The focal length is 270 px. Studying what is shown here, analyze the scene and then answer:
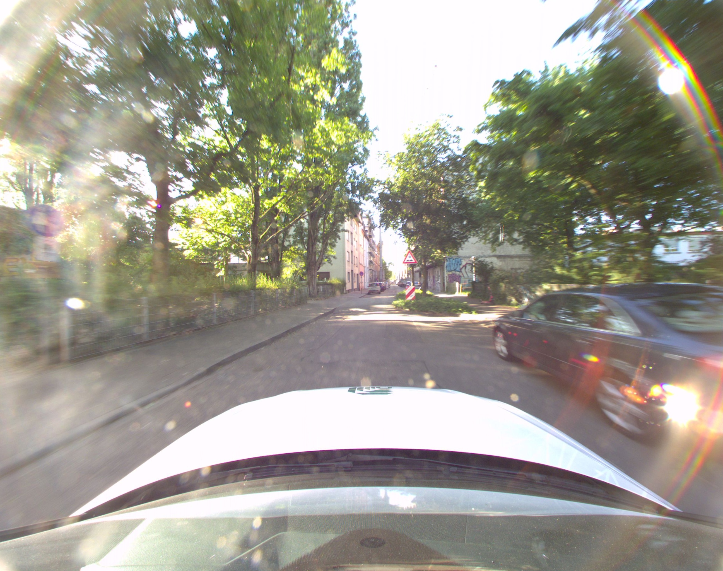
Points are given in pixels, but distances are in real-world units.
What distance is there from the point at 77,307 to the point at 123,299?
80 cm

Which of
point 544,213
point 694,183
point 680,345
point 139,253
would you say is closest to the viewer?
point 680,345

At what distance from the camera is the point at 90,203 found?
5793 millimetres

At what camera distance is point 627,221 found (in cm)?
925

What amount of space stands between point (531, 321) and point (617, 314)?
146 cm

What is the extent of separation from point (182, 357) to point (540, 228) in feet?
70.7

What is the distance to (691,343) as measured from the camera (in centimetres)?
224

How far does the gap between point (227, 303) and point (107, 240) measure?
1209 inches

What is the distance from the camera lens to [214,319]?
898cm

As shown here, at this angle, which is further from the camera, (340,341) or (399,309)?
(399,309)

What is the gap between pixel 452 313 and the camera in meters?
12.2

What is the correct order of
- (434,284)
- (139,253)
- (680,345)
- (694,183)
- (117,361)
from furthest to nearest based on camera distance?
(434,284)
(139,253)
(694,183)
(117,361)
(680,345)

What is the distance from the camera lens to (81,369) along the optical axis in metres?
4.74

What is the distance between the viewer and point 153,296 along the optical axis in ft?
22.6

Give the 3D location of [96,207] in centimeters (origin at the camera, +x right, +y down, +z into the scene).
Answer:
(-573, -161, 574)

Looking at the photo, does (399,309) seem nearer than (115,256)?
Yes

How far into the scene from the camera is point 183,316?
783 cm

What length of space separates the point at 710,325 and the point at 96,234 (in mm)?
39943

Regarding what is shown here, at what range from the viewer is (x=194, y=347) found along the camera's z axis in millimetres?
6376

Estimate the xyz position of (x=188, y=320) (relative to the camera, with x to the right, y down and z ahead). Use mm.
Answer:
(-5557, 1131, 8434)

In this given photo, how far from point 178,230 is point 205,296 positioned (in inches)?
679

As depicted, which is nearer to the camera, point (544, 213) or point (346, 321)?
point (346, 321)

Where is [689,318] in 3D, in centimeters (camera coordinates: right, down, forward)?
(307, 33, 257)
